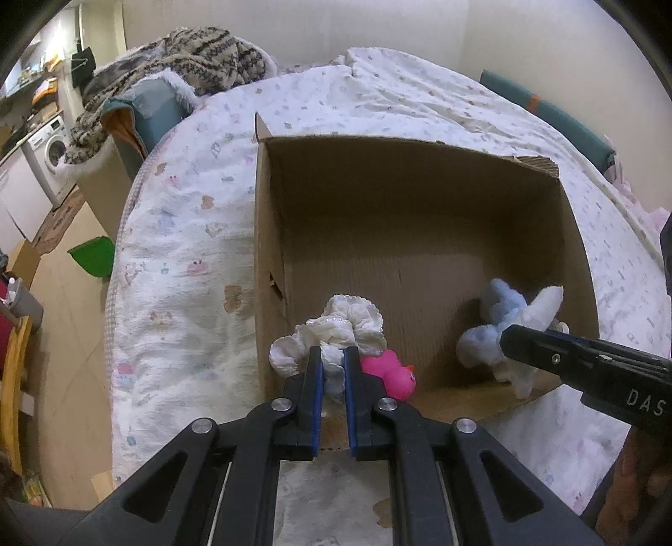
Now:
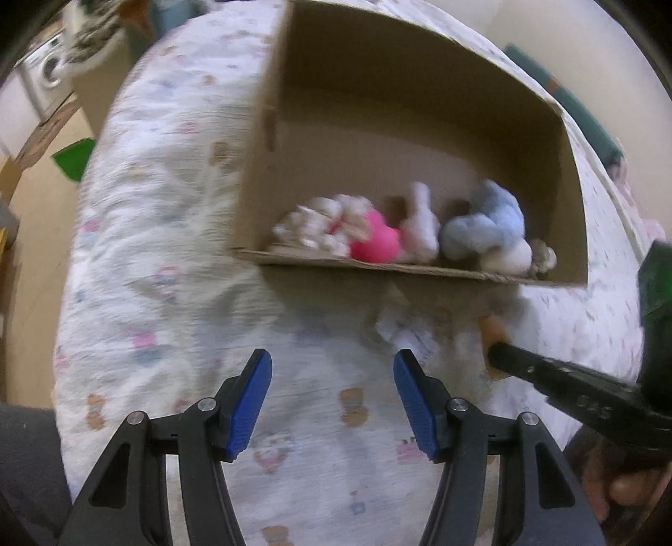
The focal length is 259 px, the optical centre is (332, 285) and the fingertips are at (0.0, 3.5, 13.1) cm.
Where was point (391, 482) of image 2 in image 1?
out of view
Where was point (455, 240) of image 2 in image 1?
[468, 354]
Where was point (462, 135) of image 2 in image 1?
[463, 225]
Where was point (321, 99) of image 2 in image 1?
[319, 229]
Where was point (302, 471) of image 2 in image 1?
out of view
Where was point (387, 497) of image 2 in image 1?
out of view
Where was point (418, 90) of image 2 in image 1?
[411, 196]
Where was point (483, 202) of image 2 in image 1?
[491, 309]
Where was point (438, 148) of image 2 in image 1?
[442, 251]
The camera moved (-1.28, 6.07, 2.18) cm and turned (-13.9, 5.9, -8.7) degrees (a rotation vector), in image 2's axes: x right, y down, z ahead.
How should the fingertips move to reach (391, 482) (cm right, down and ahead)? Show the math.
In image 1: out of view, so can't triangulate
Depth by eye: about 13.6 cm
Right of the camera: about 4.0 cm
Down from the camera: about 13.5 cm
From the fingertips = (right, down, depth) - fingertips = (4.0, 13.5, 13.6) - (0.0, 3.5, 13.1) = (4.0, 10.0, 0.5) cm
Between the fingers? no
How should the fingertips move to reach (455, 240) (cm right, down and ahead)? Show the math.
In image 1: (468, 354)
Lens distortion: too large to triangulate
Depth by eye: about 19.2 cm
Right of the camera: about 9.9 cm
Down from the camera: about -3.7 cm
From the fingertips = (right, down, depth) - fingertips = (9.9, -3.7, 19.2) - (0.0, 3.5, 13.1) = (9.9, -7.2, 6.1) cm
Between the fingers? no
